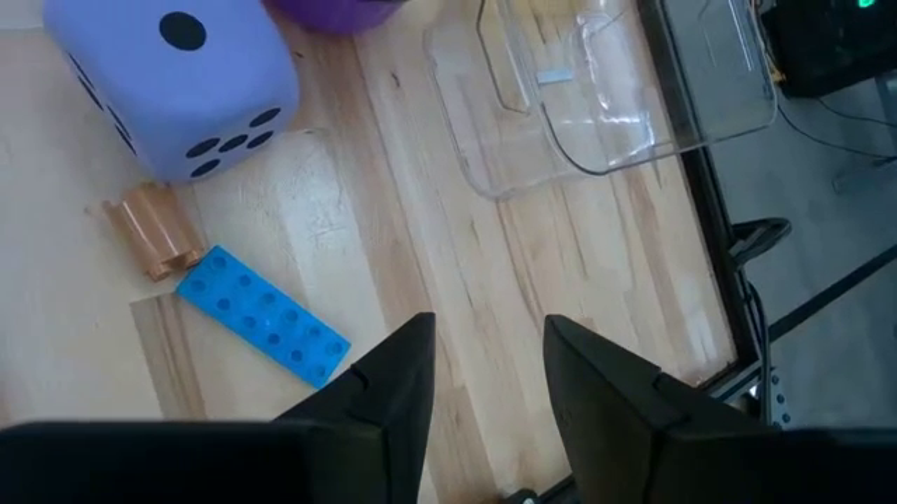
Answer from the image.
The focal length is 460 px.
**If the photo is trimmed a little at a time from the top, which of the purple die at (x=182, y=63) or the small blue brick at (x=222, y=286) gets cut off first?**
the purple die

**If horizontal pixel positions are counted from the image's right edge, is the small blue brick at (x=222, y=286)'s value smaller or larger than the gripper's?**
larger

